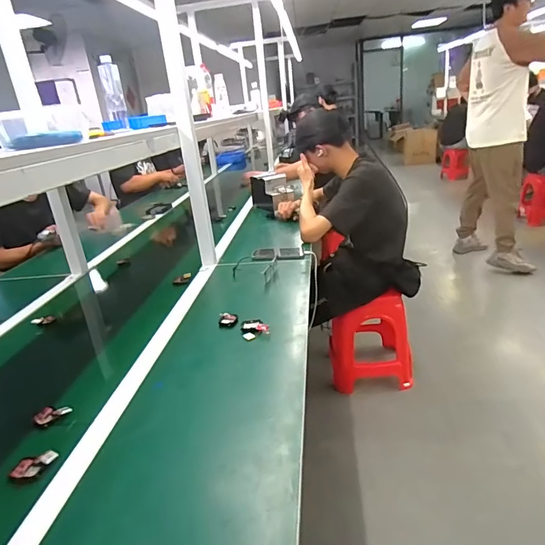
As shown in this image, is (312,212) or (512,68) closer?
(312,212)

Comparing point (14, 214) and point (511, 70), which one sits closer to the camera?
point (14, 214)

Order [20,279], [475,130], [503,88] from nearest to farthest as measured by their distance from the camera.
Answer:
[20,279] < [503,88] < [475,130]

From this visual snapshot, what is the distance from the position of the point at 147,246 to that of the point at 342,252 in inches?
56.85

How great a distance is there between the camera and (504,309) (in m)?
2.097

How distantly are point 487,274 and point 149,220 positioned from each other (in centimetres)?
187.6

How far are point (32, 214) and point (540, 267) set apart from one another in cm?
246.2

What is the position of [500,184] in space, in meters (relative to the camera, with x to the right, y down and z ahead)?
(1.227, -0.476, 2.218)

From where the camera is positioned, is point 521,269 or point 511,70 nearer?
point 511,70

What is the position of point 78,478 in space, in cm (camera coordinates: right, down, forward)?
(-26.1, 27.7, 55.4)

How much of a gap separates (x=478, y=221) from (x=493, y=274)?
34.8 centimetres

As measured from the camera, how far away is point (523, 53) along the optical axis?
203.9cm

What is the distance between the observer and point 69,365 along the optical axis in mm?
1606

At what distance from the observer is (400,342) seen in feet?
5.162

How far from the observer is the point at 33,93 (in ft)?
3.534

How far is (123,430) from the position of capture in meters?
0.615

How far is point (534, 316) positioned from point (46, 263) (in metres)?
2.206

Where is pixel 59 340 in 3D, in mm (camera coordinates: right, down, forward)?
(-816, 260, 1577)

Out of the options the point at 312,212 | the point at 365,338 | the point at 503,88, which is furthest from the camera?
the point at 503,88

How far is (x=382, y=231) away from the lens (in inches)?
57.25

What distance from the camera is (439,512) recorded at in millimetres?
1106

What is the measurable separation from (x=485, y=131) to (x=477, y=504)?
6.189ft

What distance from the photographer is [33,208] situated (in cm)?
162.1
